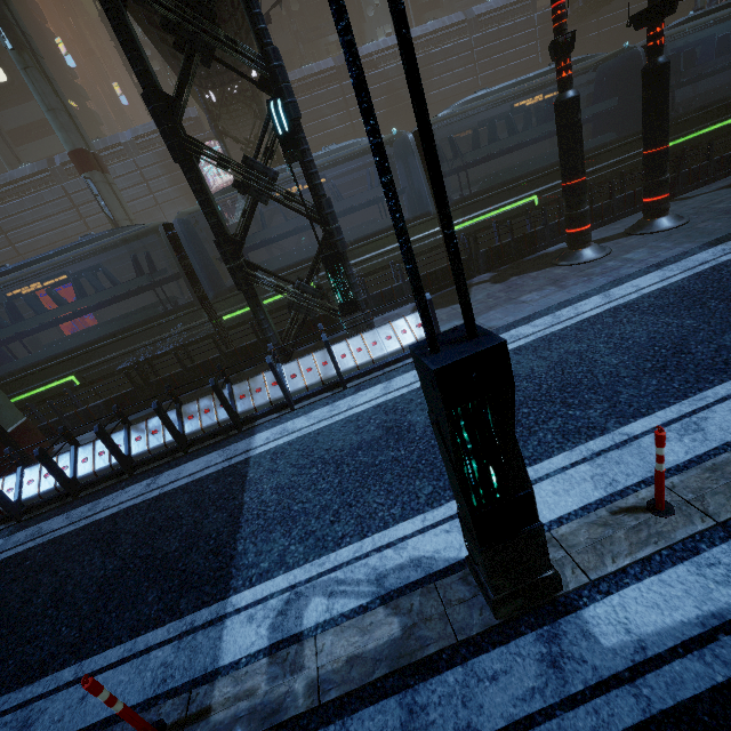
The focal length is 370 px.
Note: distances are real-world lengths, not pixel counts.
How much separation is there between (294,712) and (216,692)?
0.86 meters

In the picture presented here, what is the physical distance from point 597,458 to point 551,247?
32.1ft

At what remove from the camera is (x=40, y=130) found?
3759cm

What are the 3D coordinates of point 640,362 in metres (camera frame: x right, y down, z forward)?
(4.11, -0.04, 5.46)

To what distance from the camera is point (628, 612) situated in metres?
2.89

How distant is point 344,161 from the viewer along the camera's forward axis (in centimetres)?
3284

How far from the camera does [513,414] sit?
2428 millimetres

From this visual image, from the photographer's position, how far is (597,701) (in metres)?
2.51

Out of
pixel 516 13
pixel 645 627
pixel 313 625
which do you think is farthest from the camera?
pixel 516 13

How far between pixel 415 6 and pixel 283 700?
191 ft

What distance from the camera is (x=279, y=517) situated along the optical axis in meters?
5.11

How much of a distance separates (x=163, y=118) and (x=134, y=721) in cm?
956

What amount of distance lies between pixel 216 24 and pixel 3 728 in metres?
11.8

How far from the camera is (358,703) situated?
9.75 ft

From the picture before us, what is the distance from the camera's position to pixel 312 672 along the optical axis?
3240mm

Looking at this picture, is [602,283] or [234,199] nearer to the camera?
[602,283]

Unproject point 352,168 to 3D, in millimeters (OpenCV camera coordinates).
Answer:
(-1185, -17772, 32969)

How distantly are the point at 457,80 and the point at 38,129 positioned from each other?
42.1m

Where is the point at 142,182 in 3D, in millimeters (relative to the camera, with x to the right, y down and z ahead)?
(-18490, -15180, 30266)

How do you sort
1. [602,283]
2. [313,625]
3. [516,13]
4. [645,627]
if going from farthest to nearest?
[516,13] → [602,283] → [313,625] → [645,627]

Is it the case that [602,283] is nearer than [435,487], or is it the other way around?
[435,487]

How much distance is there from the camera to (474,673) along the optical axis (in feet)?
9.47

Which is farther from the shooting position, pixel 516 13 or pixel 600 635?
pixel 516 13
